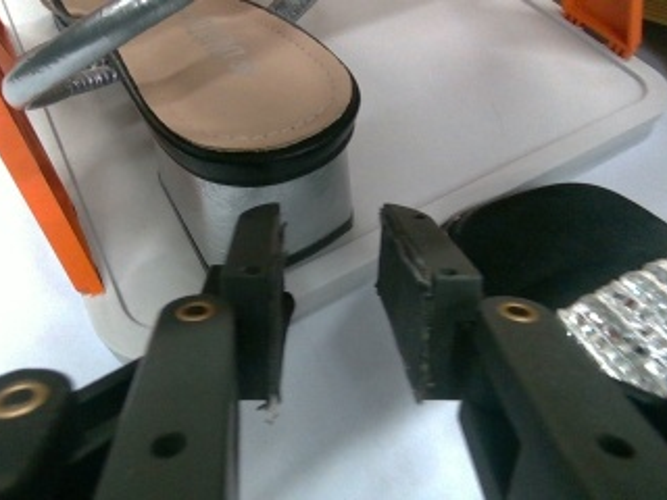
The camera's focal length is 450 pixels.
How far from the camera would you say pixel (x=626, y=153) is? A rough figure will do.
About 0.19 m.
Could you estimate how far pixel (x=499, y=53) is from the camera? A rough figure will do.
About 0.20 m.
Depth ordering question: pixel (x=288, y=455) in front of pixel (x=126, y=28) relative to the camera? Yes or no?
No.
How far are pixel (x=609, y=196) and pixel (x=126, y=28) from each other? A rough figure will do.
About 0.15 m.
